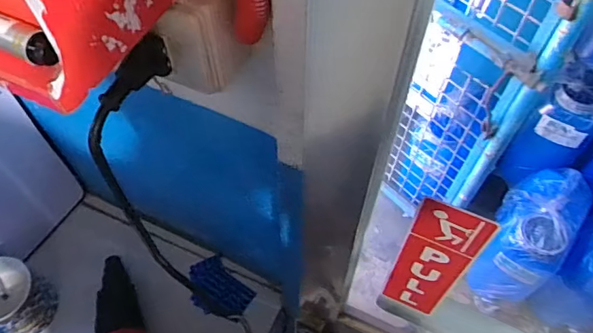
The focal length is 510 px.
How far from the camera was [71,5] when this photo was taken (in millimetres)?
221

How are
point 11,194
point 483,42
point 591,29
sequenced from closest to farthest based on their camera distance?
point 11,194, point 483,42, point 591,29

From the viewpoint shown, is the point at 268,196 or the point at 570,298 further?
the point at 570,298

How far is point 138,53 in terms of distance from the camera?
307mm

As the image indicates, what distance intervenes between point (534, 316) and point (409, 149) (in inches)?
24.38

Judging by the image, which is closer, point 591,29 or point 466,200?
point 591,29

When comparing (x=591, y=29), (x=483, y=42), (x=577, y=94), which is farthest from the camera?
(x=577, y=94)

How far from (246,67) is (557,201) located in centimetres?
120.8

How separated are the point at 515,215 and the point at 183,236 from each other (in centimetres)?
98.7

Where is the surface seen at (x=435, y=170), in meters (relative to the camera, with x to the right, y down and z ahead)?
(0.406, 0.013, 1.479)

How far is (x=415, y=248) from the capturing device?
0.381 m

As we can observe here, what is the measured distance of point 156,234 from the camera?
0.780 m

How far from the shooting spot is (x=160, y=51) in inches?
12.41

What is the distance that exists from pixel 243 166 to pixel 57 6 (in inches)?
12.07

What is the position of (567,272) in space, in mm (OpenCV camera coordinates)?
(685, 267, 1279)

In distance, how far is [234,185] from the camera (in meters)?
0.567

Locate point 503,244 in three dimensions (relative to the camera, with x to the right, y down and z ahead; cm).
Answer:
(55.8, 21.0, 136.4)

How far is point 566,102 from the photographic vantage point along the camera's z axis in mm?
1322

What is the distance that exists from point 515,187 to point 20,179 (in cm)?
123.0

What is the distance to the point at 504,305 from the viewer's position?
154.0 cm

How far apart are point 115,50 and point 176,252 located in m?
0.565

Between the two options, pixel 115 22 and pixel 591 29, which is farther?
pixel 591 29

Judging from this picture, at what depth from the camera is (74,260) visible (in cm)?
75.4
